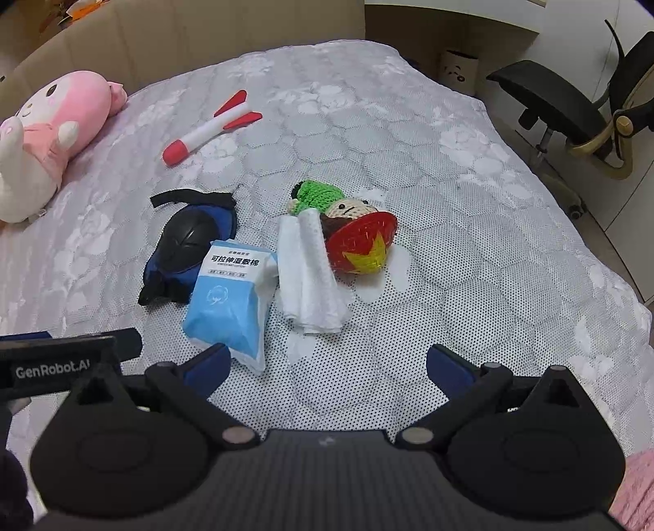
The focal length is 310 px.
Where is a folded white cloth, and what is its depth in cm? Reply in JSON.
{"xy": [311, 274], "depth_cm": 24.4}
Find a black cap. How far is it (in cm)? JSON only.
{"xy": [190, 241], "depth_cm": 29.4}
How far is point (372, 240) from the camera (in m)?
0.248
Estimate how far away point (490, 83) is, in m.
1.270
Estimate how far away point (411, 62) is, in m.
1.318
